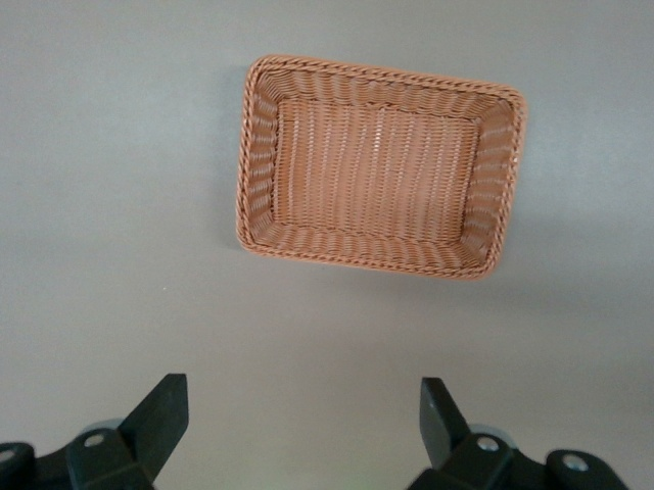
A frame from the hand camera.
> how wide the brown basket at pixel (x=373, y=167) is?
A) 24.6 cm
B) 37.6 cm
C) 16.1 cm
A)
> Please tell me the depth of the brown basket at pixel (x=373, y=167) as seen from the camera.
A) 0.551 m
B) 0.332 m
A)
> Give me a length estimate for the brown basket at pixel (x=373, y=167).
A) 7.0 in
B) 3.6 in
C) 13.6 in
C)
